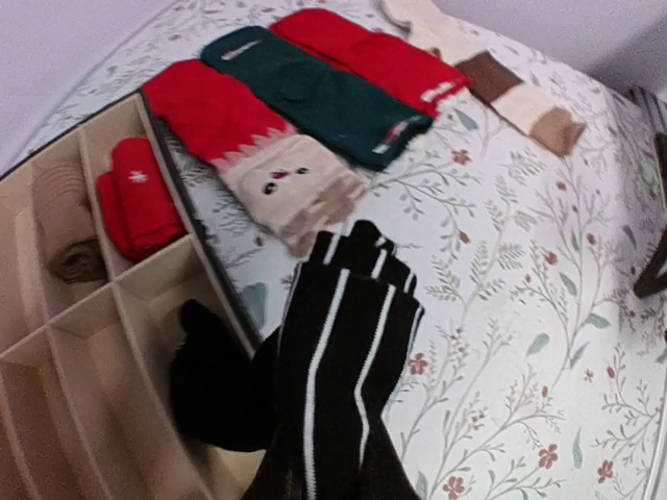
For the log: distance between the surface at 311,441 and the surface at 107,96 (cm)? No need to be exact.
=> 42cm
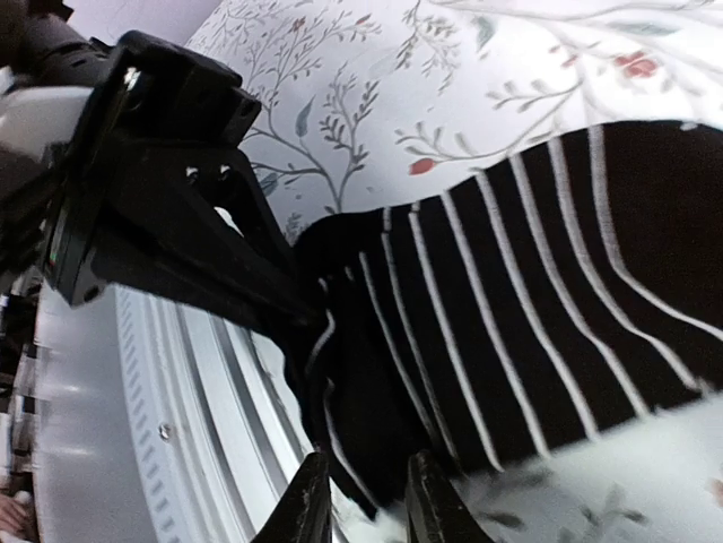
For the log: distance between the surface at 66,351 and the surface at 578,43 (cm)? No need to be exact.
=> 54cm
